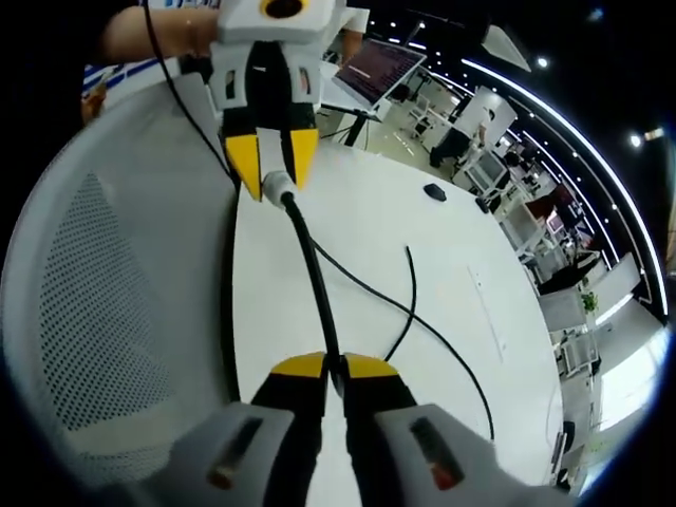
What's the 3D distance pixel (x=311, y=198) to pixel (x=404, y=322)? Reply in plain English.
Pixel (x=311, y=198) and pixel (x=404, y=322) sit about 29.6 centimeters from each other.

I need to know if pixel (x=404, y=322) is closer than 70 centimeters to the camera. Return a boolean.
True

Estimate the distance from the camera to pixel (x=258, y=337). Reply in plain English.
The distance between the lens and pixel (x=258, y=337) is 25.1 centimeters.

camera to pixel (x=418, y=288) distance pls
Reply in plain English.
The picture puts pixel (x=418, y=288) at a depth of 41.2 centimeters.

